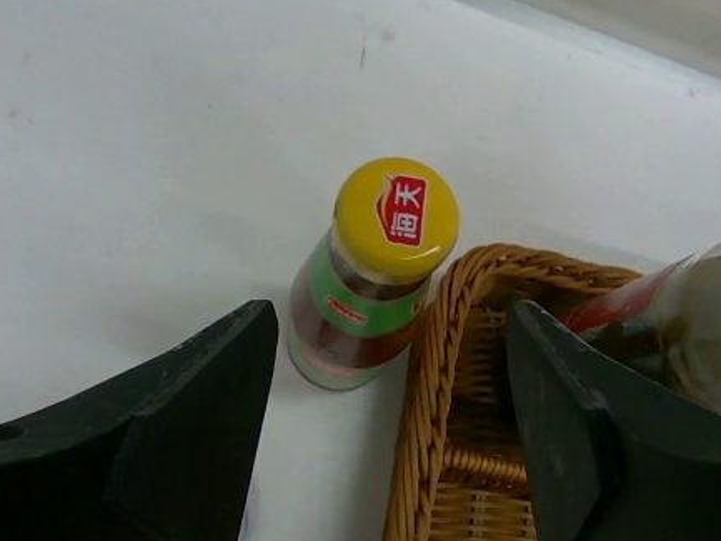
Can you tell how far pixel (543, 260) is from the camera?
around 0.308 m
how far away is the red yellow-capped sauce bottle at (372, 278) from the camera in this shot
around 0.173 m
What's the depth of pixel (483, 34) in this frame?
around 0.417 m
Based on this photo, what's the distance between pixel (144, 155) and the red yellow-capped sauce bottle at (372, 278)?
around 0.235 m
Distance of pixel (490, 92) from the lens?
around 0.405 m
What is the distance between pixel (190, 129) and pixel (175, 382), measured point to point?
around 0.297 m
